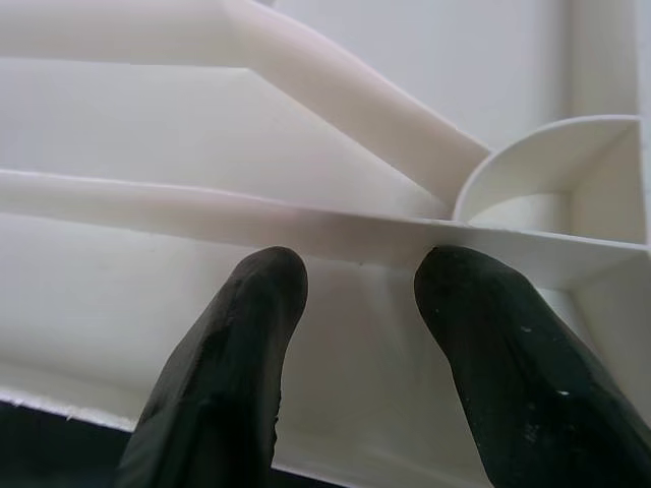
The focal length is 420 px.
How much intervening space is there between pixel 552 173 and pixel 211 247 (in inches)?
4.01

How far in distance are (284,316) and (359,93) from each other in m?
0.078

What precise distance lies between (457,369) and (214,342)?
0.047 meters

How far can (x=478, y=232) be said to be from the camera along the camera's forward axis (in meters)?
0.094

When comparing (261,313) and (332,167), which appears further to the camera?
(332,167)

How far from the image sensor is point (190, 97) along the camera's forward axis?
160mm

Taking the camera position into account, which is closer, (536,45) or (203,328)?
(203,328)

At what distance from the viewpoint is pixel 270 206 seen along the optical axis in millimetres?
117

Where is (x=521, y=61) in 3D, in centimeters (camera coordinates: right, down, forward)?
(6.6, -6.1, 14.0)

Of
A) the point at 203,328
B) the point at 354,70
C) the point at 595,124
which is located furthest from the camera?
the point at 354,70

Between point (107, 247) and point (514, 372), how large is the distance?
0.426 feet

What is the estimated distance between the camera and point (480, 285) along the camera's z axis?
74mm

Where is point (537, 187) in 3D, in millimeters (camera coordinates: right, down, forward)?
(60, -15, 117)

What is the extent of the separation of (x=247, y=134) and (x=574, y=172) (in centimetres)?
10.3

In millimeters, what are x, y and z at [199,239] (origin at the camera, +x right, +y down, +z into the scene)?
(-41, -1, 135)

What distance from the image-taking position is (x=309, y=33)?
12.6 centimetres

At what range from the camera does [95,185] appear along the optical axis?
0.408 feet

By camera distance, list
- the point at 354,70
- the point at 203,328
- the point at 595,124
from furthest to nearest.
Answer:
the point at 354,70, the point at 595,124, the point at 203,328

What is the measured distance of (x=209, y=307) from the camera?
74 millimetres

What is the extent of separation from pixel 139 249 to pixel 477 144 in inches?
4.34

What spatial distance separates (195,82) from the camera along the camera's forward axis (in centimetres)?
16.2

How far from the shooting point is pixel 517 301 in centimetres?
6.8
